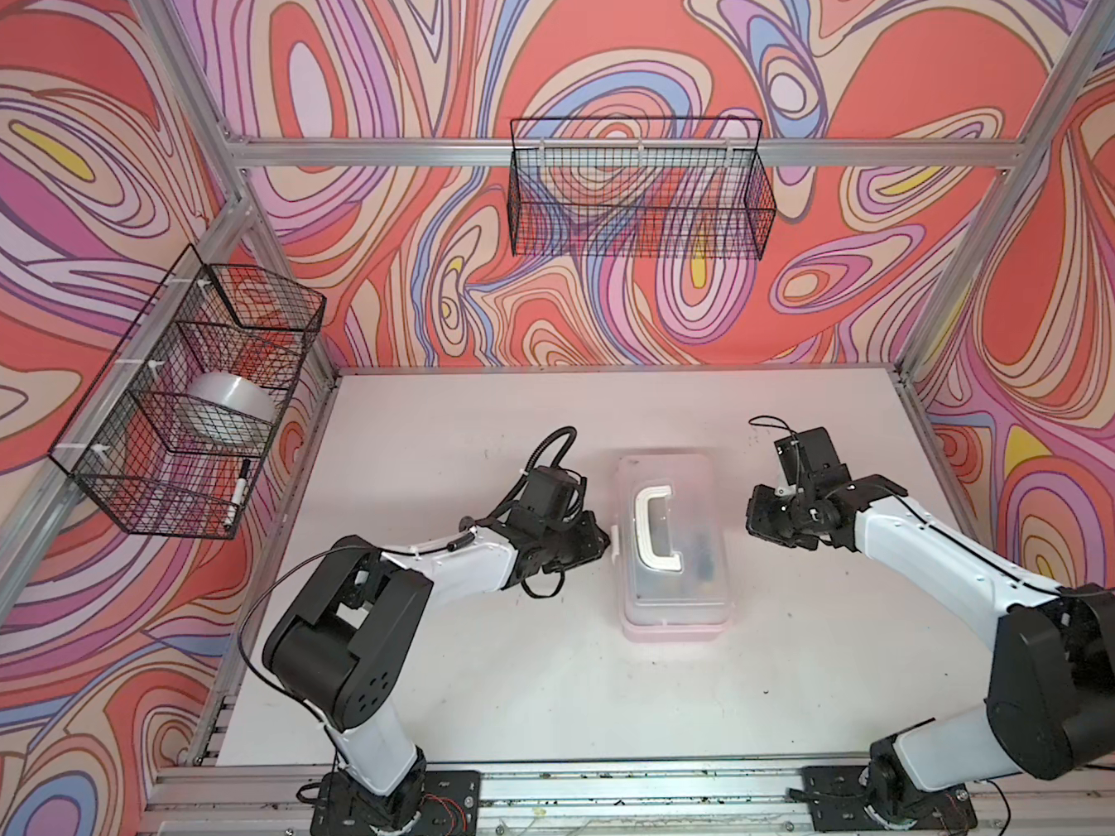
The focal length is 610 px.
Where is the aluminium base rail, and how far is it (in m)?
(569, 825), 0.735 m
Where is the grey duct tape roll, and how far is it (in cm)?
(241, 394), 75.1 cm
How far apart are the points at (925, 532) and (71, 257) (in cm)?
92.3
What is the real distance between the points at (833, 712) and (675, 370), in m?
0.697
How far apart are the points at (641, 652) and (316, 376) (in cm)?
84.7
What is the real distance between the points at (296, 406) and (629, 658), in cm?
77.9
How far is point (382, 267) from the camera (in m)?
1.100
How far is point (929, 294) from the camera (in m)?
1.160
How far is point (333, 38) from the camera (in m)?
0.825
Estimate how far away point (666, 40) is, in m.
0.841
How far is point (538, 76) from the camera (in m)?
0.875
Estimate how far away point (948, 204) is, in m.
1.017
